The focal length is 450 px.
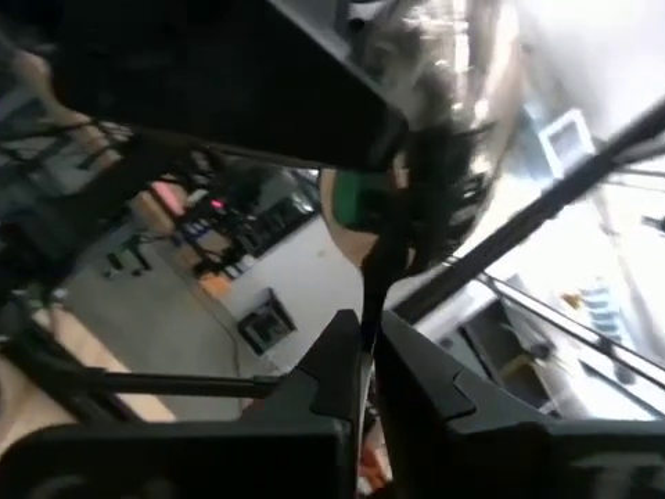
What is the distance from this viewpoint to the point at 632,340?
12.009ft

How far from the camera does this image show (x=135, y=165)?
50.6 cm

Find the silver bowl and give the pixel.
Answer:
(439,125)

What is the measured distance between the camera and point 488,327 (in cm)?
458.9

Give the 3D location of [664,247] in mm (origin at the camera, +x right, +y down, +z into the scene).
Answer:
(2268, -14, 3083)

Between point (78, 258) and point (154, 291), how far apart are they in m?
3.105

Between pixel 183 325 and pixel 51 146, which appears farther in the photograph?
pixel 183 325

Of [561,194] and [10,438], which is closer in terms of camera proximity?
[10,438]

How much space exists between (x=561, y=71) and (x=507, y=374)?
296.9 cm

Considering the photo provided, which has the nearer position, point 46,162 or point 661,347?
point 46,162

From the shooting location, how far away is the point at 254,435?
0.115 ft

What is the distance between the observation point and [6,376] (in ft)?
1.593

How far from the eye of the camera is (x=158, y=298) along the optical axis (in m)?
3.402

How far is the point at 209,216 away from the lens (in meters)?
2.861

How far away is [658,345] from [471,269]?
3864 millimetres

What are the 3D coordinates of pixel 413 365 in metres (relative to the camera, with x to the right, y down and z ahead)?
(0.014, 0.019, 0.076)

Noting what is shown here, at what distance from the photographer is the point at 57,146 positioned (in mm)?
2391

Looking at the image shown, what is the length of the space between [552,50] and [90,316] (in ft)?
11.215
